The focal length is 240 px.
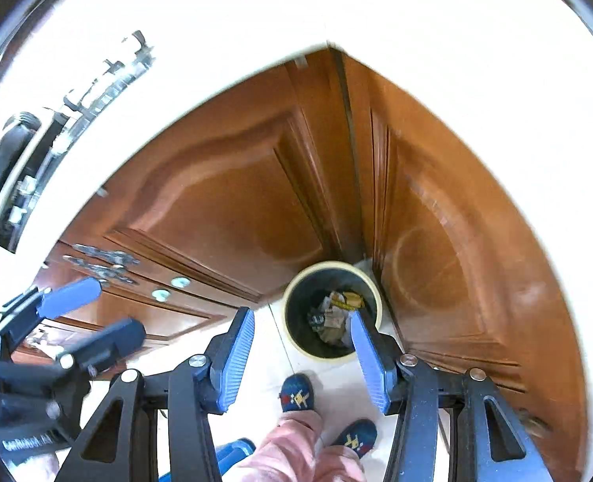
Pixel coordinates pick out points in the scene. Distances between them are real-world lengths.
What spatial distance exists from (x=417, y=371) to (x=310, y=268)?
560mm

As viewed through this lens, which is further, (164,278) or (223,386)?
(164,278)

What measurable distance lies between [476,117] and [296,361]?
2.662 feet

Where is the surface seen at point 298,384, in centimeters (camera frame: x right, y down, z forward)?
(0.3, 44.4, 66.1)

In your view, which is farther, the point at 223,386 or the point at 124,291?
the point at 124,291

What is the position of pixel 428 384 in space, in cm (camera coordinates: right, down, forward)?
(4.3, 4.6, 6.0)

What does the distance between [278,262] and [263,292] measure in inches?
7.50

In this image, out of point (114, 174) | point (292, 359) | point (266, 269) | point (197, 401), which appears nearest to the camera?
point (197, 401)

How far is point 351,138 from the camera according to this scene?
0.305 m

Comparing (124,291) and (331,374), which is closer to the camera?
(124,291)

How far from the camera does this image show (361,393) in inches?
25.17

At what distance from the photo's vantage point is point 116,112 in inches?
5.52

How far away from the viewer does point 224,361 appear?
0.253 feet

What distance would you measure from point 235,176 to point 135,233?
0.170m

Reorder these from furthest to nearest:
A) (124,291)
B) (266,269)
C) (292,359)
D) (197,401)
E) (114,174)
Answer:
(292,359)
(266,269)
(124,291)
(114,174)
(197,401)

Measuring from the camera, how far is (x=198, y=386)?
65mm

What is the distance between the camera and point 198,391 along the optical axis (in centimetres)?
6.2

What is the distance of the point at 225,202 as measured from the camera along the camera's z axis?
0.333m

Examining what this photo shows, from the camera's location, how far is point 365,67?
0.153m

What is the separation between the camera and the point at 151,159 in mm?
211

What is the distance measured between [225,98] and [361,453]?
84.3 centimetres

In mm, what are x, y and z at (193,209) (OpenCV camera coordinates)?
(-142, -46, 313)

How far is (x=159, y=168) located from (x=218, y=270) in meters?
0.308
